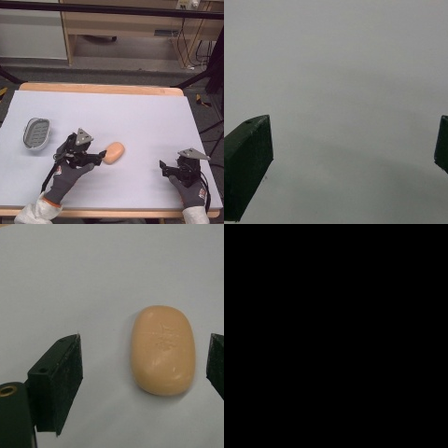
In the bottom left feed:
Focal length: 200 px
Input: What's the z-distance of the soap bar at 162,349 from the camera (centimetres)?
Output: ~17.0 cm
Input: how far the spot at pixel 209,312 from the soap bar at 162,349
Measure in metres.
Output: ~0.096 m
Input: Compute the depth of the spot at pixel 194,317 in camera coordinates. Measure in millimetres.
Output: ~221 mm
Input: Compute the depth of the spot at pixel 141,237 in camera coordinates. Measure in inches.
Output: ~12.3 in
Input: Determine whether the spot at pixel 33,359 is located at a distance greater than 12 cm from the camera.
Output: yes
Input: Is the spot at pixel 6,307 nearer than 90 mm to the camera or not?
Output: no
